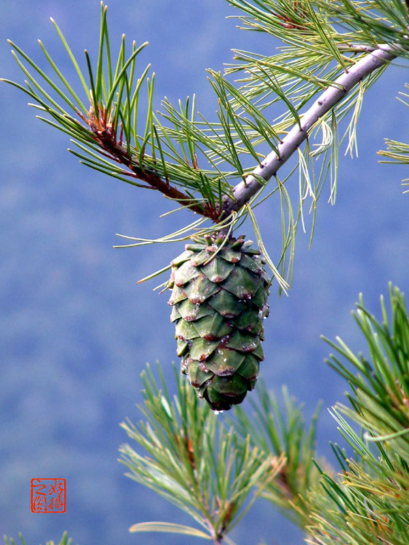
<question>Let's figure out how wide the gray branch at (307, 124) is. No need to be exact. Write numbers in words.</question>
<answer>Nine millimetres</answer>
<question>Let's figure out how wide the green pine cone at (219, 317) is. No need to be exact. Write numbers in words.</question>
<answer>Fifty-nine millimetres</answer>
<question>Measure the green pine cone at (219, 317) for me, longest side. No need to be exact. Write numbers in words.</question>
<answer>One hundred four millimetres</answer>
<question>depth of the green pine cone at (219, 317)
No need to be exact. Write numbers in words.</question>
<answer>Five hundred twenty-one millimetres</answer>
